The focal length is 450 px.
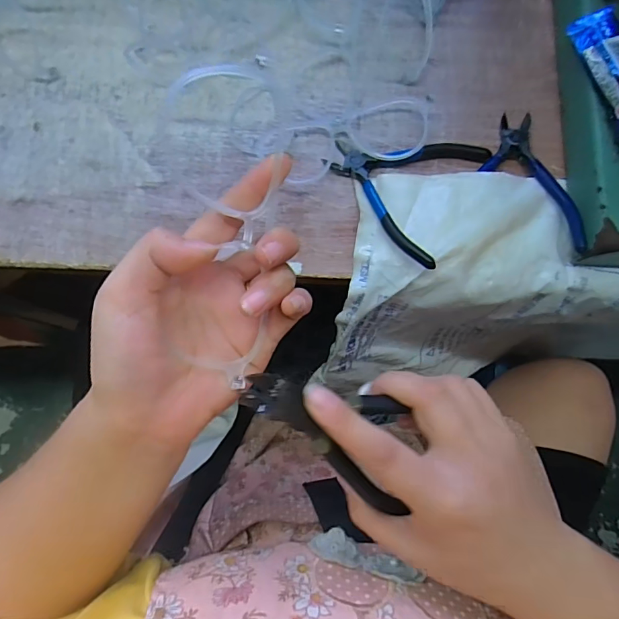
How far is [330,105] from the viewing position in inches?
14.45

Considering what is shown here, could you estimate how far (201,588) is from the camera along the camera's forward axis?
22.9 centimetres

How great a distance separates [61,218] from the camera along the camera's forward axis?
35.3 cm

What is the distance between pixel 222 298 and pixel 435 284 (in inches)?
6.97

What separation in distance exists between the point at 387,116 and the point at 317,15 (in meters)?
0.109

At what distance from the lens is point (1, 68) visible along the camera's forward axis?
38.3 cm

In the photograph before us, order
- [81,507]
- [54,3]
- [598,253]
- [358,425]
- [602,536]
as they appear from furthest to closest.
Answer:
[602,536], [54,3], [598,253], [81,507], [358,425]

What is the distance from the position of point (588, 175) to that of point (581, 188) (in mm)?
11

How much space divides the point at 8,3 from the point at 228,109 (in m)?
0.217

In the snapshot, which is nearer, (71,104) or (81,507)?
(81,507)

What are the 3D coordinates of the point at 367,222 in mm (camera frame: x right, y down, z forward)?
(44, -64, 329)

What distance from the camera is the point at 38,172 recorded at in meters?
0.363

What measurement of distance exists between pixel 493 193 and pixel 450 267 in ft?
0.213

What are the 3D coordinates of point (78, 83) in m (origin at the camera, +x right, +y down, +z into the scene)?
(-0.189, -0.185, 0.378)

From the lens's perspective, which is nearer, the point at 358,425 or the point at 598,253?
the point at 358,425

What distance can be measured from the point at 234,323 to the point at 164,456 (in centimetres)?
7.3

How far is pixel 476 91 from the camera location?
1.189 ft

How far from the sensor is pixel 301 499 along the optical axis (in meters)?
0.363

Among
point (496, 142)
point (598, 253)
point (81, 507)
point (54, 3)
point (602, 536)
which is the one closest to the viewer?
point (81, 507)

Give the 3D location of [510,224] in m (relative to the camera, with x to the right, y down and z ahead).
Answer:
(0.150, -0.063, 0.327)

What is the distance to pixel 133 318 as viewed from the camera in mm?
187

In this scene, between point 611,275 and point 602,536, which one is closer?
point 611,275

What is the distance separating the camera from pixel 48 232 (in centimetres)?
35.2
